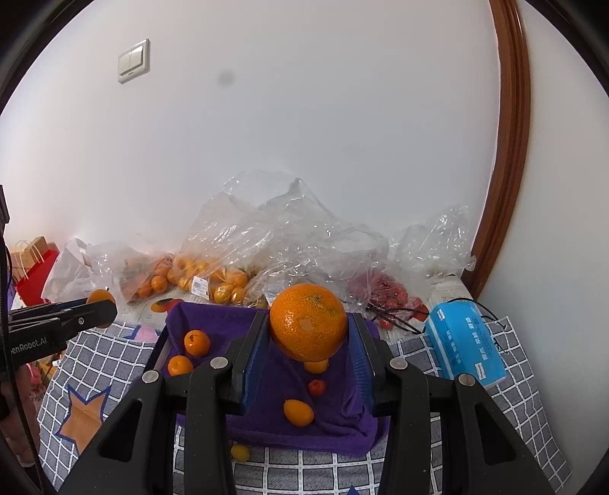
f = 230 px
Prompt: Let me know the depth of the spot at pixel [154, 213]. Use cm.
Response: 44.9

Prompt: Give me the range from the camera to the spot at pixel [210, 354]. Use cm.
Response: 32.9

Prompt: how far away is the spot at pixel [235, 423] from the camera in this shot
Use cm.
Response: 24.2

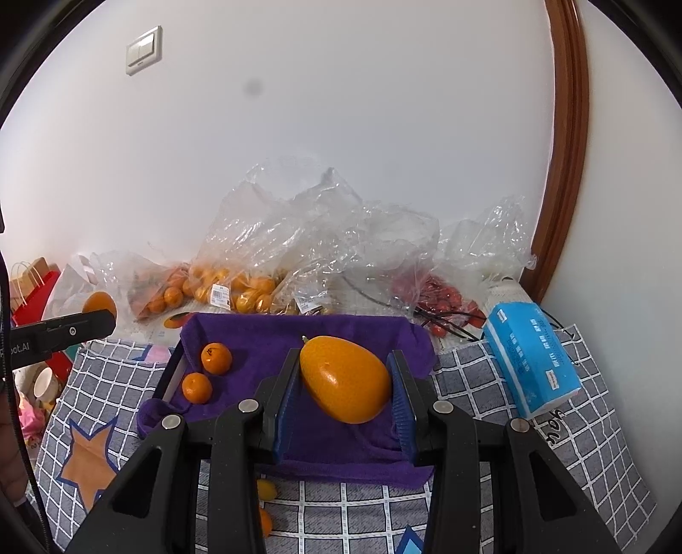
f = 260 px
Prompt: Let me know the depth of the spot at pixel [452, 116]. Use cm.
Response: 33.8

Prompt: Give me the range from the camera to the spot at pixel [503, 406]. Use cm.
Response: 25.4

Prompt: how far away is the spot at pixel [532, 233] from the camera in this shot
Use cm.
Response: 46.3

